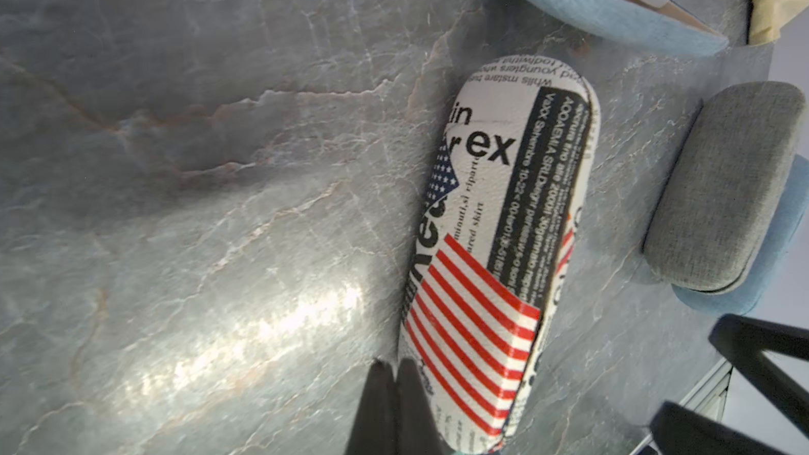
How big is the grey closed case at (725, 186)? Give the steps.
Actual span ≈ 15.6 cm
Edge pixels: (683, 287), (769, 81)
Span in pixels = √((769 - 683)² + (287 - 81)²) = 223 px
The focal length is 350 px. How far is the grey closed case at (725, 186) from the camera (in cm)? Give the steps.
Depth = focal length × actual span / span in pixels = 350 × 15.6 / 223 = 24.5 cm
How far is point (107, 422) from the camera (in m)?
0.123
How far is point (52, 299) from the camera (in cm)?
10.9
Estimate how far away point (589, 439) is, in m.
0.312
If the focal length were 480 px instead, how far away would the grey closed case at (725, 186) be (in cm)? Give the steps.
Depth = focal length × actual span / span in pixels = 480 × 15.6 / 223 = 33.6 cm
